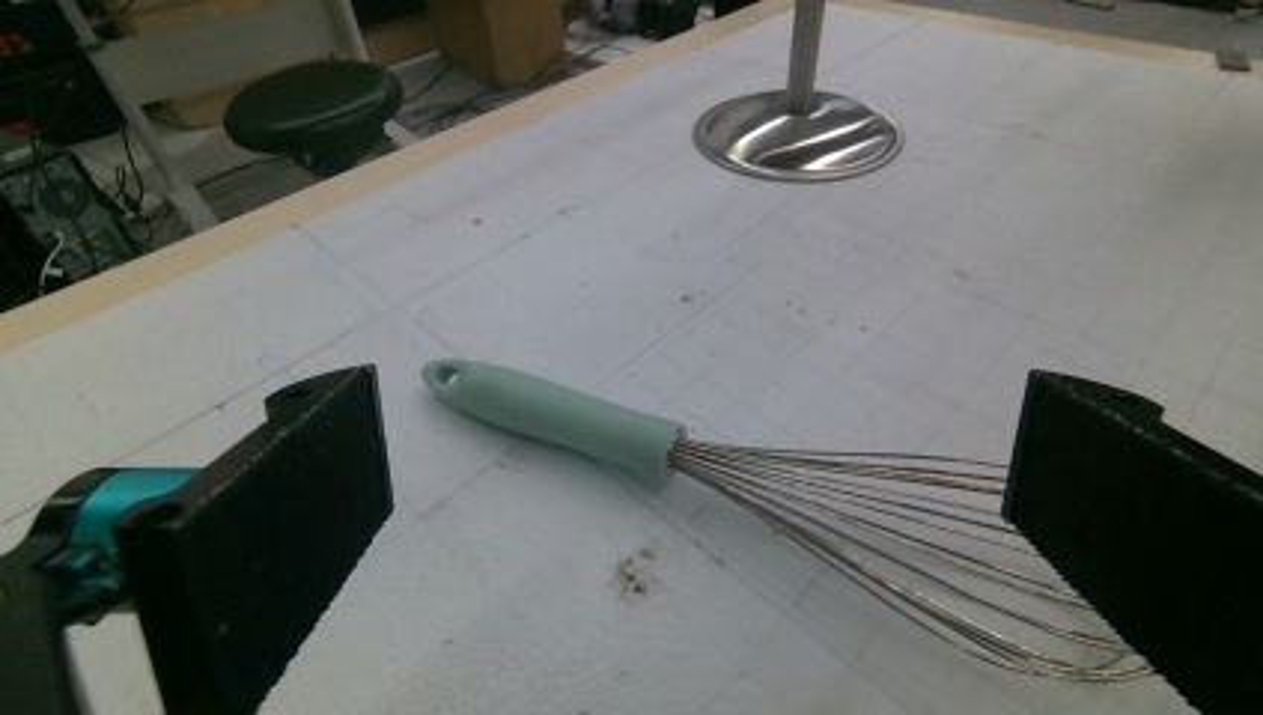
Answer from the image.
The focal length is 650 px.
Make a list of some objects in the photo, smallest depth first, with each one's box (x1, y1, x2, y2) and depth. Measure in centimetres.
1. green handled whisk: [423, 360, 1153, 682]; 23.2 cm
2. metal paper towel holder: [694, 0, 906, 182]; 46.2 cm
3. black round stool: [223, 60, 402, 176]; 112.2 cm

